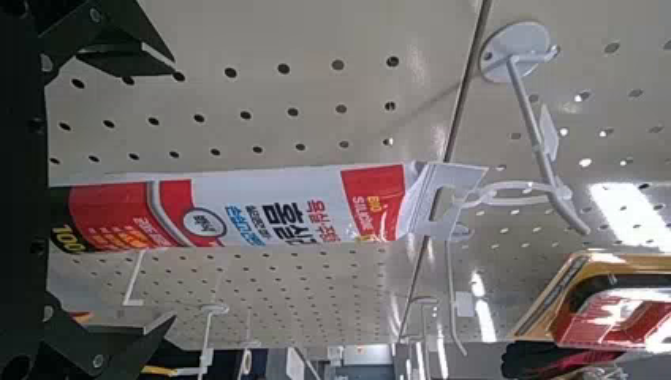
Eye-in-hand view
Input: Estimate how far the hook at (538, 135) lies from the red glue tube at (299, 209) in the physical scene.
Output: Approximately 10.4 cm.
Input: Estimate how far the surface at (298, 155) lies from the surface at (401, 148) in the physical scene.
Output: Approximately 6.9 cm.
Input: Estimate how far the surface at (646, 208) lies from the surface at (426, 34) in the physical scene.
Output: Approximately 25.9 cm.
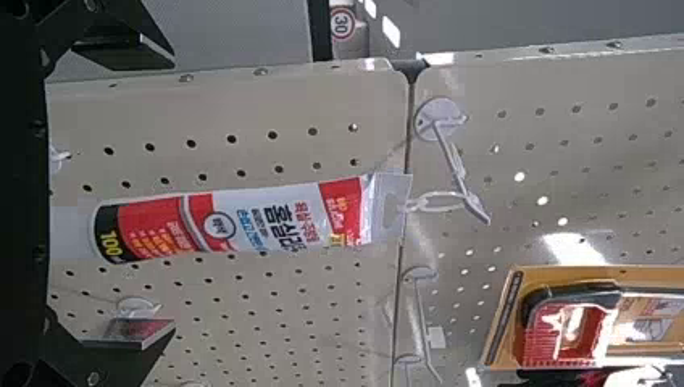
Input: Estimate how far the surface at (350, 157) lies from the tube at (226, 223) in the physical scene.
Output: Approximately 12.4 cm.
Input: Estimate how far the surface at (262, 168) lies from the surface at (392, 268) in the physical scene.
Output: Approximately 16.7 cm.
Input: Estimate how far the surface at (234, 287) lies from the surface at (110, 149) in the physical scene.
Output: Approximately 16.8 cm.
